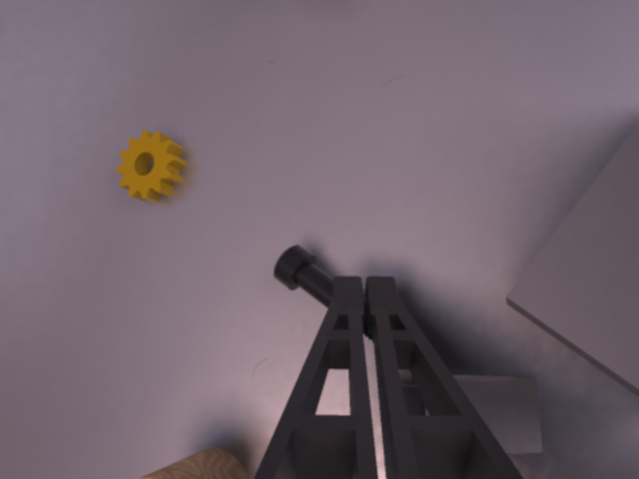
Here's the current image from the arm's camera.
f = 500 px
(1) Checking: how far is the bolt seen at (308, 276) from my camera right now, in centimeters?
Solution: 14.2 centimeters
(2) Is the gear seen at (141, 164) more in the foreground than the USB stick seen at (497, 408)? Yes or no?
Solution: no
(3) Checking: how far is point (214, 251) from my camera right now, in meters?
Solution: 0.165 meters
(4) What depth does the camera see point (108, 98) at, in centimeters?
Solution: 19.2 centimeters
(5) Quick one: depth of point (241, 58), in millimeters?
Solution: 173 millimeters
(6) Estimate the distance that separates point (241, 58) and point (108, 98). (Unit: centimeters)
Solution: 5.8 centimeters
